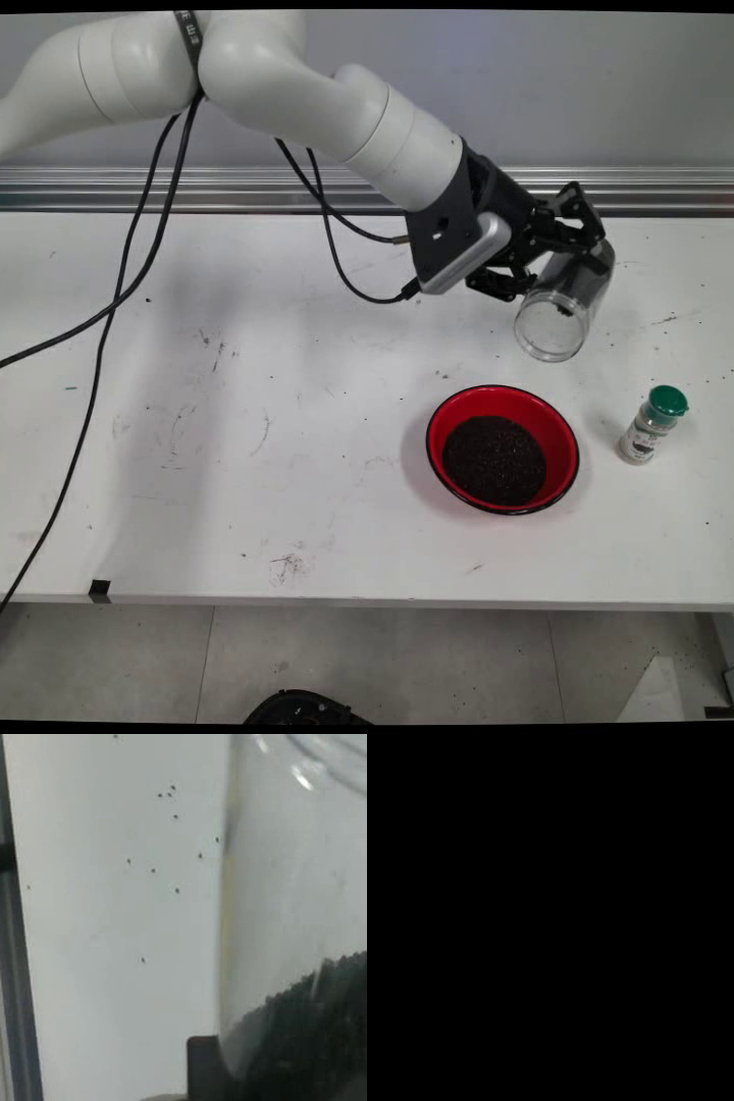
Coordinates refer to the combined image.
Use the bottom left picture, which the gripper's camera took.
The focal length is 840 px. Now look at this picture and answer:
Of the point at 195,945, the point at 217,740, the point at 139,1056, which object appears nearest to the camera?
the point at 217,740

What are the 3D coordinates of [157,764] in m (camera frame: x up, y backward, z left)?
(0.089, -0.494, 0.015)

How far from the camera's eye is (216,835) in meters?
0.467

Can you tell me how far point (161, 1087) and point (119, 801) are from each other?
194 mm

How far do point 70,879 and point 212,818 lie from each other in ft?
0.550

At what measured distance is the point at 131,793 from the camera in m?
0.521

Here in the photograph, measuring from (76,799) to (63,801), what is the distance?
0.017 meters

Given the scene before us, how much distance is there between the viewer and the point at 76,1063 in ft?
2.169

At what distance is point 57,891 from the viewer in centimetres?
61.9

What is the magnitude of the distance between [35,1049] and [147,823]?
16.64 inches

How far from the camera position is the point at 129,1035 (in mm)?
591

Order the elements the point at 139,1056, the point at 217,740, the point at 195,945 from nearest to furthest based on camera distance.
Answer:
the point at 217,740 < the point at 195,945 < the point at 139,1056

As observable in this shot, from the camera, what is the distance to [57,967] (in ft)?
2.120

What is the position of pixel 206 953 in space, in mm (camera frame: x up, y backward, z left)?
(-21, -499, -14)

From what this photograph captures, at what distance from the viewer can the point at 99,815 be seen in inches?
21.78

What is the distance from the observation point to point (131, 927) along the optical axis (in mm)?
556

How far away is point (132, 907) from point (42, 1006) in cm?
17.5

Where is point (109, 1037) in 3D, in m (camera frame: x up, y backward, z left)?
(-0.087, -0.612, 0.053)

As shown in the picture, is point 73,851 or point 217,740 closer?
point 217,740

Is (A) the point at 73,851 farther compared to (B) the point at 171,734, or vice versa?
(A) the point at 73,851

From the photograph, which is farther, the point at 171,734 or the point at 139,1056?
the point at 139,1056

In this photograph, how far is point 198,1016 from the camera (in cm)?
52.1

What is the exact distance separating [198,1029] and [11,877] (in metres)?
0.348
